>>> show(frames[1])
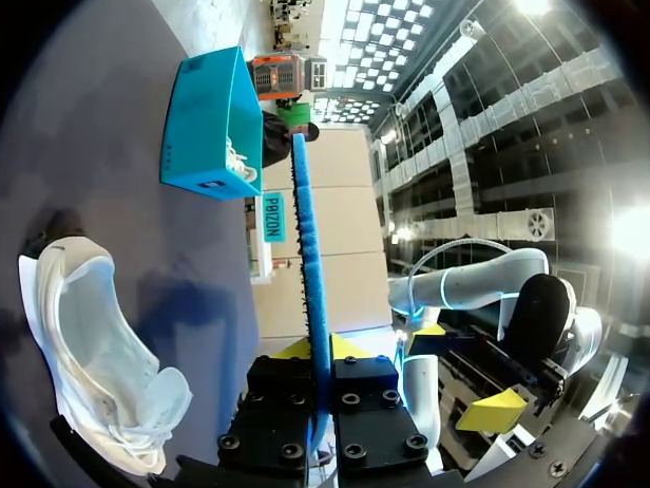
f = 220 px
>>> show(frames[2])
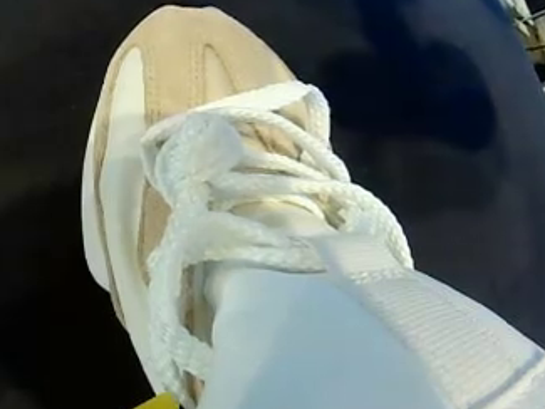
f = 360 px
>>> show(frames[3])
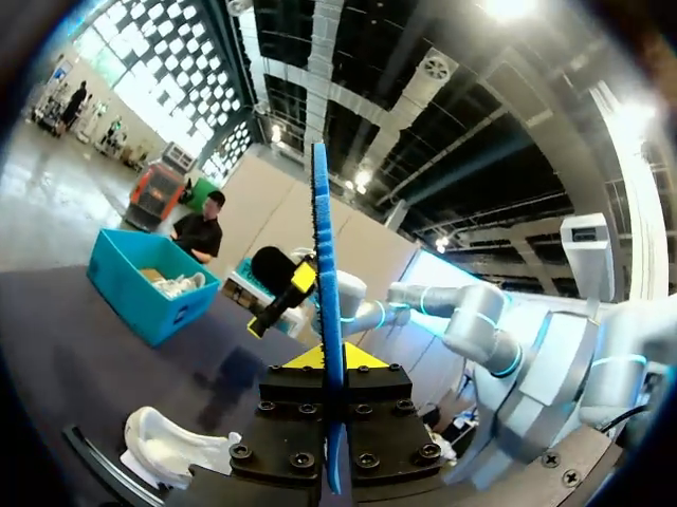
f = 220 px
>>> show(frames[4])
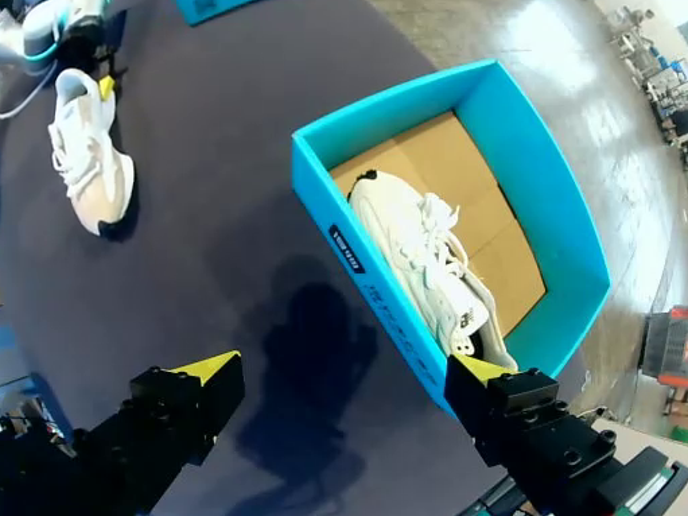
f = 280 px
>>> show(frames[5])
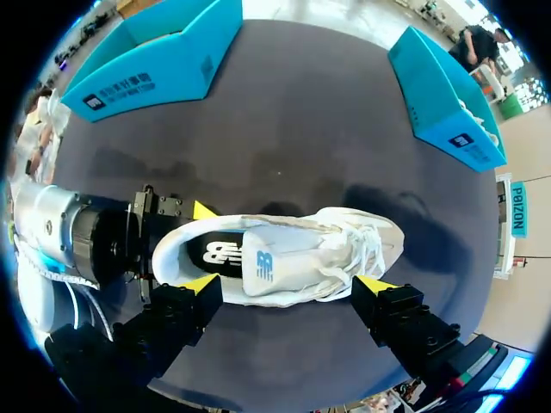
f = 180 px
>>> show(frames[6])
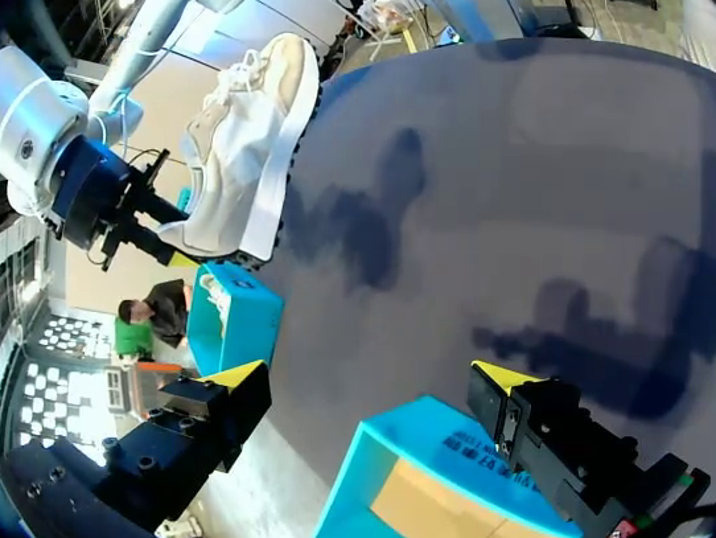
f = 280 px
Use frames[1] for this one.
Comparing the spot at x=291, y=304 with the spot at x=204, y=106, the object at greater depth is the spot at x=291, y=304.
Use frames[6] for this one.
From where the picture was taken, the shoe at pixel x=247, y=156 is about 23 centimetres away.
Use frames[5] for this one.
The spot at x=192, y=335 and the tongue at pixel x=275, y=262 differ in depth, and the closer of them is the spot at x=192, y=335.
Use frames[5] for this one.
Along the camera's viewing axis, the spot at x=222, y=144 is 24 centimetres out.
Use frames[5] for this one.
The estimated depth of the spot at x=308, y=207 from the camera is 25 centimetres.
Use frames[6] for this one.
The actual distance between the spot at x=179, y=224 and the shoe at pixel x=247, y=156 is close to 9 centimetres.
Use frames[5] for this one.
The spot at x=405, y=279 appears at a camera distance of 26 centimetres.
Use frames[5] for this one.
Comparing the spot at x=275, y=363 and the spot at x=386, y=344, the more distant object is the spot at x=275, y=363.
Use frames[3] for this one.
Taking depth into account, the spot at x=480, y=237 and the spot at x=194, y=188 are 855 centimetres apart.
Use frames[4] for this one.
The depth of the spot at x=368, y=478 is 34 centimetres.
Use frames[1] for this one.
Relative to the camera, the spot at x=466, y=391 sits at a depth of 368 centimetres.
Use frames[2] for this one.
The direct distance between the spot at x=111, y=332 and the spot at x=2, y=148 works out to 11 centimetres.
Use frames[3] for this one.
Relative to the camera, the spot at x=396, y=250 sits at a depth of 231 centimetres.
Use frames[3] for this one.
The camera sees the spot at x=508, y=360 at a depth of 44 centimetres.
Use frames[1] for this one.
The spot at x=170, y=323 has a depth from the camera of 32 centimetres.
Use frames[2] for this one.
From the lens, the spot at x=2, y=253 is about 13 centimetres away.
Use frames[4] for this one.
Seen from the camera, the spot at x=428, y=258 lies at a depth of 27 centimetres.
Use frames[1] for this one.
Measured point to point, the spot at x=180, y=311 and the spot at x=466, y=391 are 604 centimetres apart.
